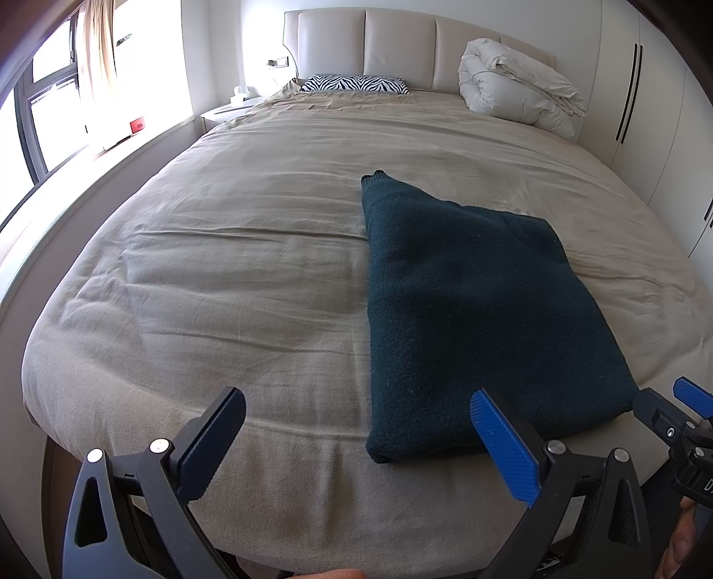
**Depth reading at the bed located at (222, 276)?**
~0.231 metres

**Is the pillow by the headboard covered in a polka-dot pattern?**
No, the pillow by the headboard has a black-and-white striped pattern.

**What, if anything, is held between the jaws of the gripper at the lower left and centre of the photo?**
Nothing; the jaws are open and empty.

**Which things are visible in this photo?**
The photo shows a bed with a padded headboard, a folded dark teal cloth item, a patterned pillow, a bundled white duvet, a window with a curtain, a bedside table, white cupboards, grippers and part of a person's hand.

